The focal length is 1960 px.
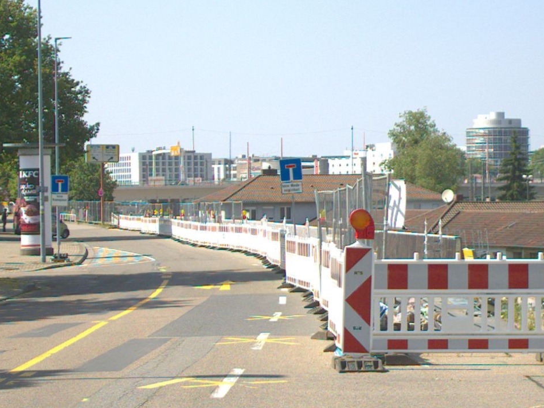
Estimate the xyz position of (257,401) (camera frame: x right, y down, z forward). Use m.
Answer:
(-0.11, 1.58, 15.77)

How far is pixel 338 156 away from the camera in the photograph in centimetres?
5311

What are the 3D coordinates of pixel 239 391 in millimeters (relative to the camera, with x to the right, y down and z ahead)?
(-279, 1578, 16660)

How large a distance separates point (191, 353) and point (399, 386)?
4.89m

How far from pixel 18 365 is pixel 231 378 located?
3.36m

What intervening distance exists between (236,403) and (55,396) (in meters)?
1.79

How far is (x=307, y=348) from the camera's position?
73.5 ft

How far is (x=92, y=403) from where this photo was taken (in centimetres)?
1564

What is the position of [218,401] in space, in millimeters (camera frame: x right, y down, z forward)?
(-428, 1575, 15734)

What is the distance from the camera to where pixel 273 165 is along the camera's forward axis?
5313 centimetres

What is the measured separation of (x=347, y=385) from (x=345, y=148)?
36.6 metres

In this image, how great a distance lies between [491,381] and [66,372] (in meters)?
4.33

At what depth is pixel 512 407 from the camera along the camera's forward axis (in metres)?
15.2

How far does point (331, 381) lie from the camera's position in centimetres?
1765

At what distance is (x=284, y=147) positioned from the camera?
52.9 m

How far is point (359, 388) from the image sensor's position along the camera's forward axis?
55.5 feet

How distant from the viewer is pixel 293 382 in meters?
17.5
